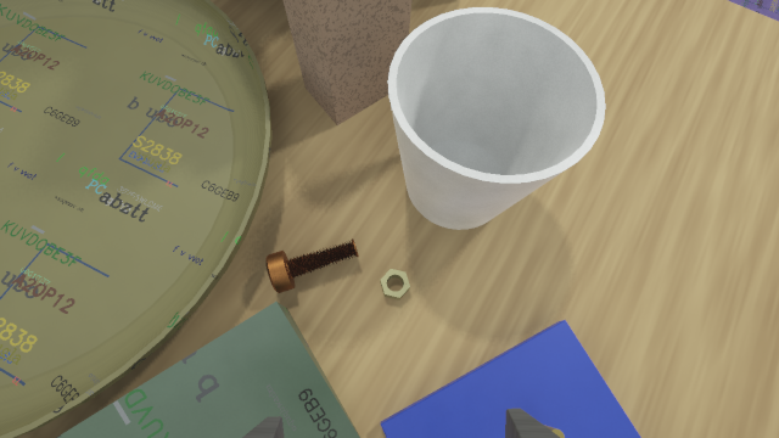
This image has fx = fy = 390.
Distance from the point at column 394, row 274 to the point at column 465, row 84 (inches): 3.8 inches
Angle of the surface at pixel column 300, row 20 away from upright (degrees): 0°
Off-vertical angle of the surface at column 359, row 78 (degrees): 0°
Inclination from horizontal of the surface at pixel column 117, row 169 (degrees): 0°
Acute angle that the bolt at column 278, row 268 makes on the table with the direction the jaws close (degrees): 17°
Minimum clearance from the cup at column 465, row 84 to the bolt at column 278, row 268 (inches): 1.4 inches
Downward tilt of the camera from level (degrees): 68°
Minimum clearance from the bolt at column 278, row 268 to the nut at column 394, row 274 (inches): 0.6 inches
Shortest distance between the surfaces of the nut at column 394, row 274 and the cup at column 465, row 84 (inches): 1.2 inches
